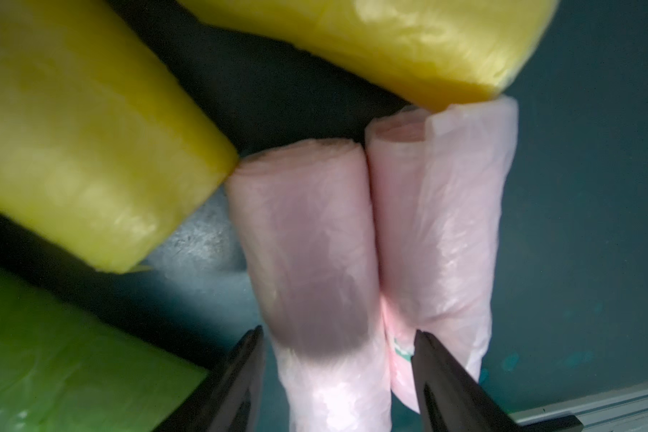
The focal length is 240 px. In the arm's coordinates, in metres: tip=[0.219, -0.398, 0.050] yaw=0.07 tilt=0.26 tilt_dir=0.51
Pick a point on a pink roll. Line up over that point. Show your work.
Pink roll: at (328, 356)
Where the gripper would land: (341, 346)
Error right in the image ≈ -0.006 m
Error up in the image ≈ 0.003 m
Image right, in the arm's axes = (cos(yaw), sin(yaw)) = (cos(0.07), sin(0.07)) = (0.998, 0.070)
Image up, in the arm's axes = (-sin(yaw), cos(yaw)) = (-0.070, 0.998)
Move = error right × image right + error up × image up = -0.006 × (0.998, 0.070) + 0.003 × (-0.070, 0.998) = (-0.006, 0.003) m
Target = tip + move = (0.219, -0.398) + (-0.006, 0.003) = (0.213, -0.395) m
Distance to move = √((-0.006)² + 0.003²) = 0.007 m
Lined up to begin with (within 0.02 m)? 0.007 < 0.02, so yes
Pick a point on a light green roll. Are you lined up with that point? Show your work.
Light green roll: at (83, 378)
Where the gripper would land: (341, 346)
Error right in the image ≈ -0.090 m
Error up in the image ≈ -0.002 m
Image right, in the arm's axes = (cos(yaw), sin(yaw)) = (cos(0.07), sin(0.07)) = (0.998, 0.070)
Image up, in the arm's axes = (-sin(yaw), cos(yaw)) = (-0.070, 0.998)
Move = error right × image right + error up × image up = -0.090 × (0.998, 0.070) + (-0.002) × (-0.070, 0.998) = (-0.090, -0.008) m
Target = tip + move = (0.219, -0.398) + (-0.090, -0.008) = (0.129, -0.406) m
Distance to move = √((-0.090)² + (-0.008)²) = 0.090 m
Lined up (within 0.02 m)? 0.090 ≥ 0.02, so no
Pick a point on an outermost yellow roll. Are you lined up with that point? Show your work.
Outermost yellow roll: at (114, 156)
Where the gripper would land: (341, 346)
Error right in the image ≈ -0.056 m
Error up in the image ≈ 0.071 m
Image right, in the arm's axes = (cos(yaw), sin(yaw)) = (cos(0.07), sin(0.07)) = (0.998, 0.070)
Image up, in the arm's axes = (-sin(yaw), cos(yaw)) = (-0.070, 0.998)
Move = error right × image right + error up × image up = -0.056 × (0.998, 0.070) + 0.071 × (-0.070, 0.998) = (-0.061, 0.067) m
Target = tip + move = (0.219, -0.398) + (-0.061, 0.067) = (0.158, -0.331) m
Distance to move = √((-0.061)² + 0.067²) = 0.091 m
Lined up (within 0.02 m)? 0.091 ≥ 0.02, so no
